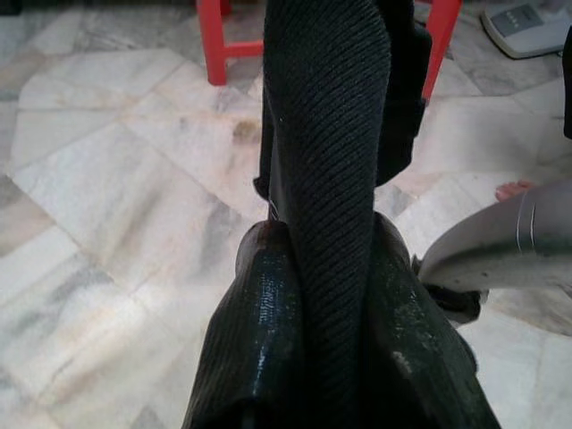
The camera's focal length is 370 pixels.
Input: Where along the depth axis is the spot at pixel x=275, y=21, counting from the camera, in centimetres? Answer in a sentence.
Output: The range from the camera to the spot at pixel x=275, y=21 is 6.7 cm.
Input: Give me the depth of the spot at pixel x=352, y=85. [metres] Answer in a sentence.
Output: The spot at pixel x=352, y=85 lies at roughly 0.062 m from the camera.
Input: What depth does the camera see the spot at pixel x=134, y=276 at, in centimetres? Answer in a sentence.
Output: Along the camera's viewing axis, the spot at pixel x=134, y=276 is 84.9 cm out.
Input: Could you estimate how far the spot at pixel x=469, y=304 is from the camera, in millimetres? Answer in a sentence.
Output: The z-distance from the camera to the spot at pixel x=469, y=304 is 436 mm.
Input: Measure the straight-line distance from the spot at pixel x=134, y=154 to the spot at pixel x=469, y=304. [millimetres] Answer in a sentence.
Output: Measured in 3D, the distance from the spot at pixel x=134, y=154 to the spot at pixel x=469, y=304 is 900 mm.
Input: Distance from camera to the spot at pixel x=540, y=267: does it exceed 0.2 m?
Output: yes
